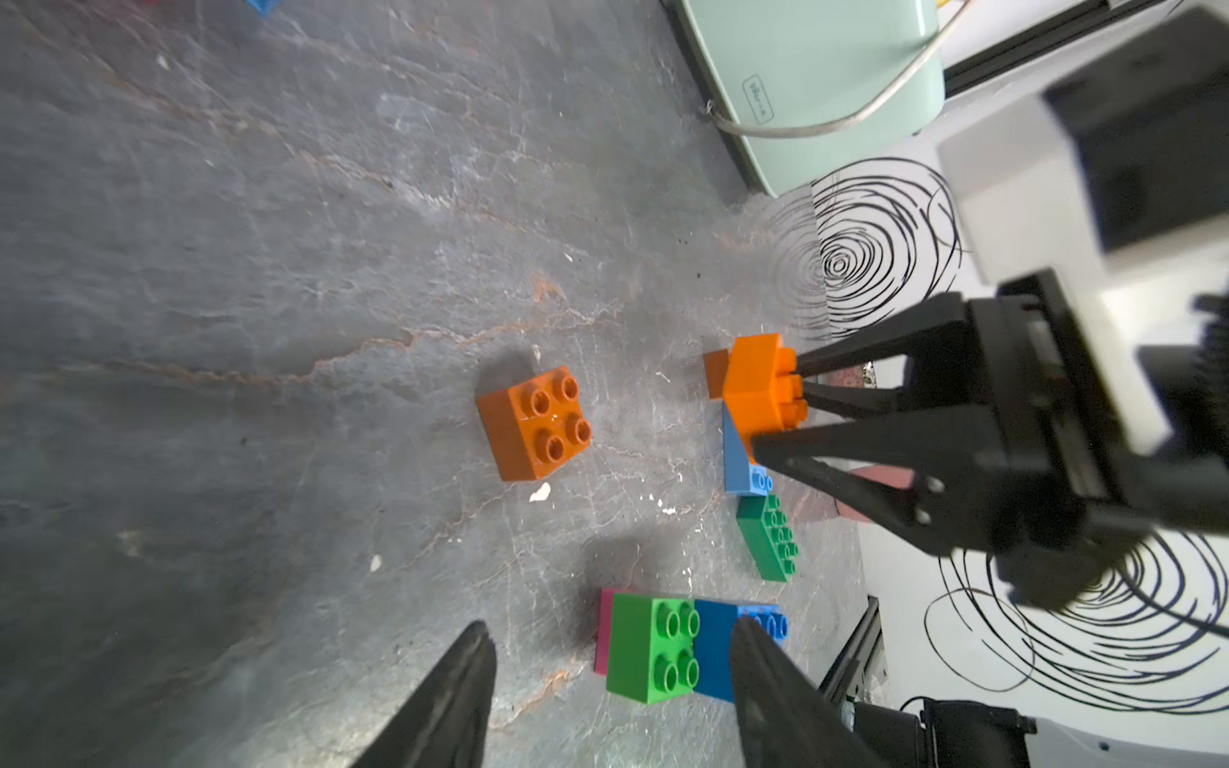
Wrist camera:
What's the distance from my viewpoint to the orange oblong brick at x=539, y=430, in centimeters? 15.2 cm
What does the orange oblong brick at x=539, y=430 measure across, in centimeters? 3.6 cm
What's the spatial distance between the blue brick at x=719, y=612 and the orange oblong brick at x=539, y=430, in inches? 4.0 in
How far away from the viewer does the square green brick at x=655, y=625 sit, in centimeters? 15.6 cm
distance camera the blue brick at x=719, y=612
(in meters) 0.173 m
